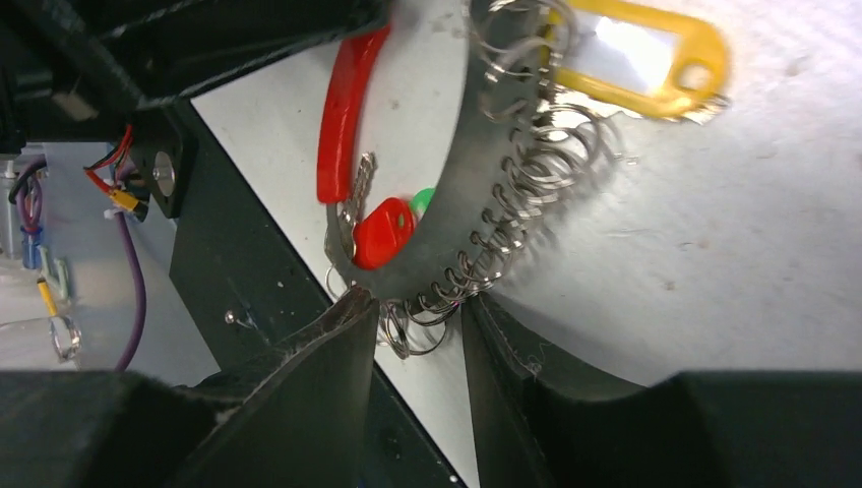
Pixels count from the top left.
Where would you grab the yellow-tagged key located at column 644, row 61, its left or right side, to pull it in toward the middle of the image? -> Left
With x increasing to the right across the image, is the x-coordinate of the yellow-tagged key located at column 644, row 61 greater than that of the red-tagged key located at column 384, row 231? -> Yes
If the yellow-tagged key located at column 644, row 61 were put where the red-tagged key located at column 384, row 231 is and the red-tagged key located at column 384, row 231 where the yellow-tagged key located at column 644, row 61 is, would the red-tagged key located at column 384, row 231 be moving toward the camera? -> Yes
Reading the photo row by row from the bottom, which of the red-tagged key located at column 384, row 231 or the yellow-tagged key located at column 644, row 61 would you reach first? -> The red-tagged key
